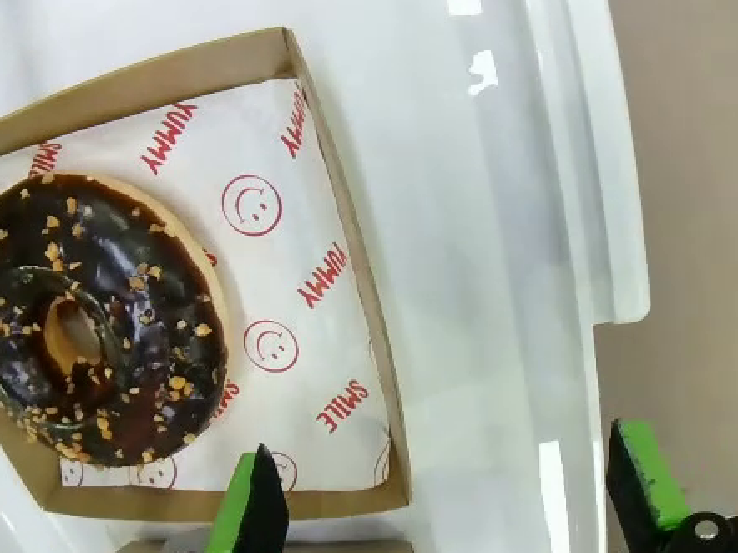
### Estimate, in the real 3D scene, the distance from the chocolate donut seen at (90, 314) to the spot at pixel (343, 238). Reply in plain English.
A straight line from the chocolate donut seen at (90, 314) to the spot at pixel (343, 238) would be 0.073 m long.

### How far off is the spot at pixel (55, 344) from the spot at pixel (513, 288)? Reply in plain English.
Straight-line distance, the spot at pixel (513, 288) to the spot at pixel (55, 344): 0.137 m.

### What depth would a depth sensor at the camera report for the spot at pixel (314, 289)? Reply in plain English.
The camera sees the spot at pixel (314, 289) at a depth of 0.171 m.

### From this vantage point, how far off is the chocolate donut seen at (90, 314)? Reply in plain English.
Seen from the camera, the chocolate donut seen at (90, 314) lies at a depth of 0.155 m.

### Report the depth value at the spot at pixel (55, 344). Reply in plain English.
The distance from the camera to the spot at pixel (55, 344) is 0.168 m.

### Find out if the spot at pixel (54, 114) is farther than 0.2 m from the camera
No.

